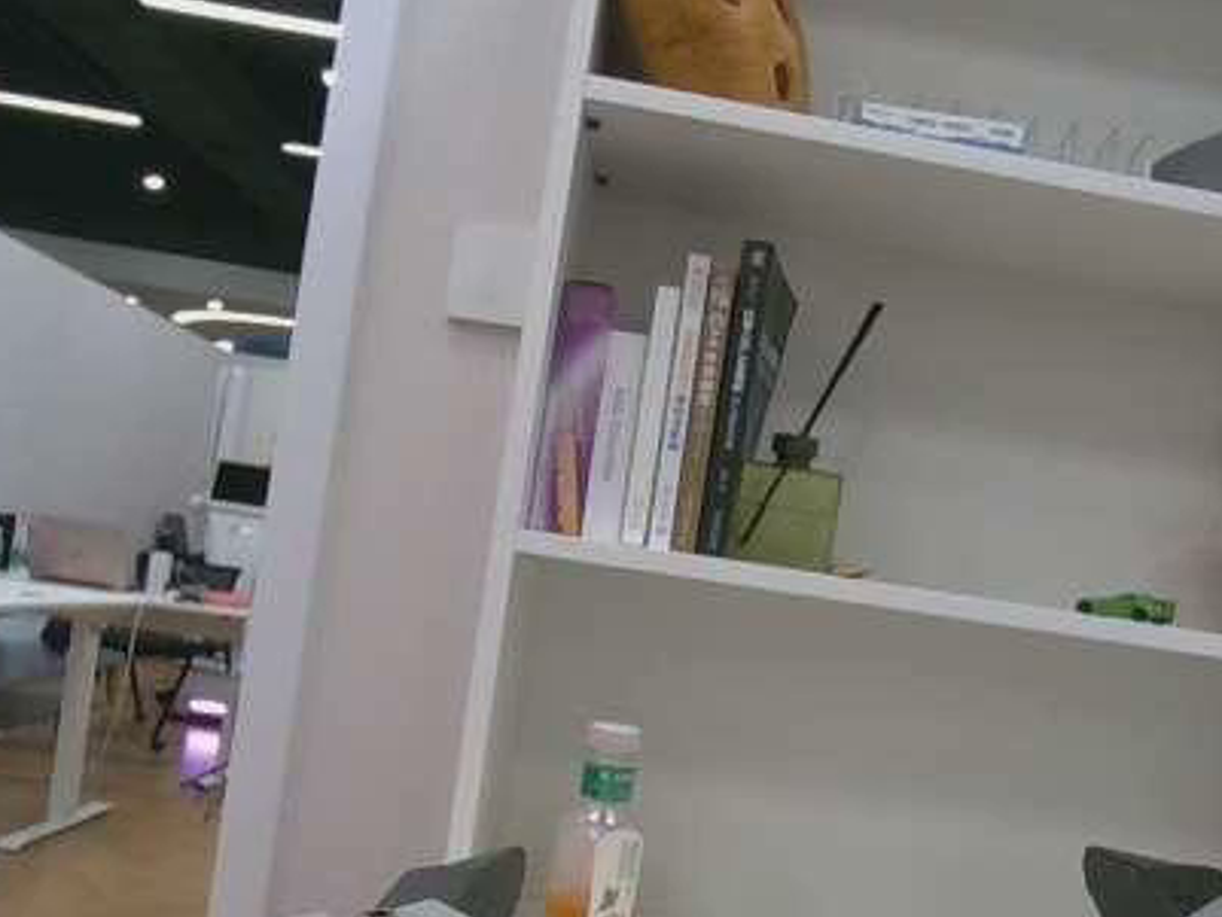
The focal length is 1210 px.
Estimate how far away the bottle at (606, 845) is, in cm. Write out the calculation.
Actual size ≈ 6.5 cm
Opposite edges: (558, 839), (642, 851)
Size in the image = √((642 − 558)² + (851 − 839)²) = 85 px
Depth = focal length × actual size / size in the image = 1210 × 6.5 / 85 = 92.5 cm
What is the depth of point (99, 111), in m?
5.901
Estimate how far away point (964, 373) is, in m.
1.161
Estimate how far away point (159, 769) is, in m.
4.465
